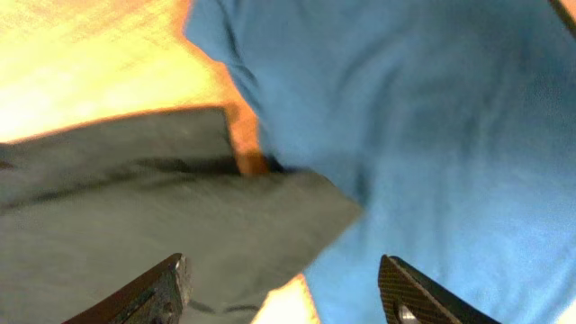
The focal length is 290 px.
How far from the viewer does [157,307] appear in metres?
0.07

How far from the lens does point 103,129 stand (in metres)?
0.27

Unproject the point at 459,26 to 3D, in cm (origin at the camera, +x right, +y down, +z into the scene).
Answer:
(19.7, -15.2, 32.7)

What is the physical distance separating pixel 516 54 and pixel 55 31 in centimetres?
48.8

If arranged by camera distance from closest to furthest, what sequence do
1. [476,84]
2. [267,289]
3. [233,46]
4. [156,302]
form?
1. [156,302]
2. [233,46]
3. [267,289]
4. [476,84]

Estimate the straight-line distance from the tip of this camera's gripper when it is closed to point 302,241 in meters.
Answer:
0.20

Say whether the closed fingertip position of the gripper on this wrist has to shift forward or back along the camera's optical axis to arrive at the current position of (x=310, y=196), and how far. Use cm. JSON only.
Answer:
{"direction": "forward", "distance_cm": 18.7}

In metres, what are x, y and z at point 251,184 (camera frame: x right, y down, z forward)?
(-0.032, 0.023, 0.280)

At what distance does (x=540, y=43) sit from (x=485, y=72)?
0.08 meters

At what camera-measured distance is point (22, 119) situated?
0.853 feet

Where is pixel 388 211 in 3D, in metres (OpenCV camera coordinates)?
(0.109, 0.054, 0.309)

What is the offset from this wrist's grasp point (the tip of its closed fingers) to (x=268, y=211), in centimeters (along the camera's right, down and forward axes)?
(-1.6, 1.3, 18.4)

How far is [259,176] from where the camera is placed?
286mm

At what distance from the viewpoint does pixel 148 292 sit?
2.61 inches

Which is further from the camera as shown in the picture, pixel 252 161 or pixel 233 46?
pixel 252 161

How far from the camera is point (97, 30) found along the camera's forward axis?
0.884 feet

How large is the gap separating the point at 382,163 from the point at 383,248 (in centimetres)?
9.1

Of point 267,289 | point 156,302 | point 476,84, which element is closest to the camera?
point 156,302

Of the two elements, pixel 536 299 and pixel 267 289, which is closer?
pixel 267 289

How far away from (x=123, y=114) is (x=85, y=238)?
121 mm

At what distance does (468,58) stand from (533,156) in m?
0.14

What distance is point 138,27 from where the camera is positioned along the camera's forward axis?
0.902ft

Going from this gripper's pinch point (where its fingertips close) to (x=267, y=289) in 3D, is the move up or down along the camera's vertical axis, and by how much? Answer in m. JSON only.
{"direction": "down", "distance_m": 0.093}

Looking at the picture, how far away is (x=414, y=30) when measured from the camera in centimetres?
31.7

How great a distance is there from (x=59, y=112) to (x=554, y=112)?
1.766 ft

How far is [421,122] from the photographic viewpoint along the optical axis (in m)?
0.32

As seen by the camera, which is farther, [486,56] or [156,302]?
[486,56]
